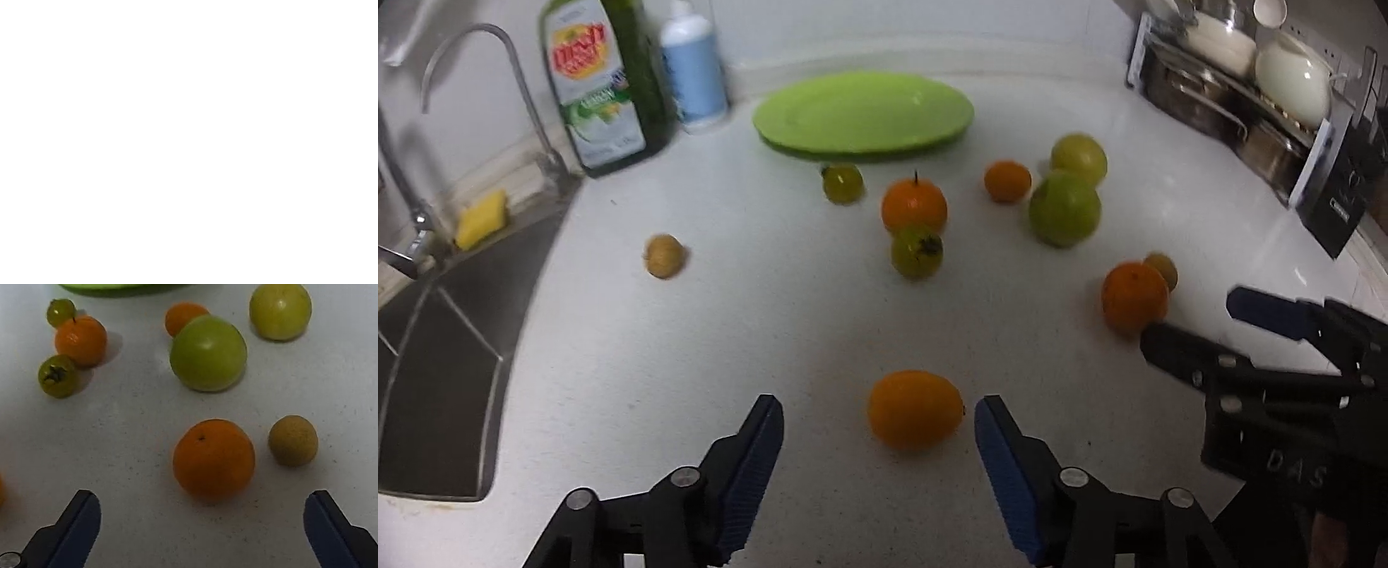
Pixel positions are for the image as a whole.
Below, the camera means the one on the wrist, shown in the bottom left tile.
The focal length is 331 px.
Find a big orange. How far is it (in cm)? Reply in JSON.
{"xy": [214, 461], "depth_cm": 15.3}
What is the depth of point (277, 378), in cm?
23.4
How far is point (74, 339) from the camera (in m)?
0.23
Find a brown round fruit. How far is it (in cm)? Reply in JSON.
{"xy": [294, 440], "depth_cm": 17.4}
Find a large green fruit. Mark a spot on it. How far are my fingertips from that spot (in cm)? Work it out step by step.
Where the fingertips would meet: at (204, 494), depth ≈ 12.9 cm
Large green fruit: at (208, 354), depth ≈ 19.6 cm
Ahead = object depth - fingertip depth = 19.6 - 12.9 = 6.7 cm
Right of the fingertips ≈ 0.3 cm
Down from the fingertips ≈ -6.6 cm
Distance = √(ahead² + right² + down²) = √(6.7² + 0.3² + (-6.6)²) = 9.4 cm
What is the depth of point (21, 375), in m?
0.24
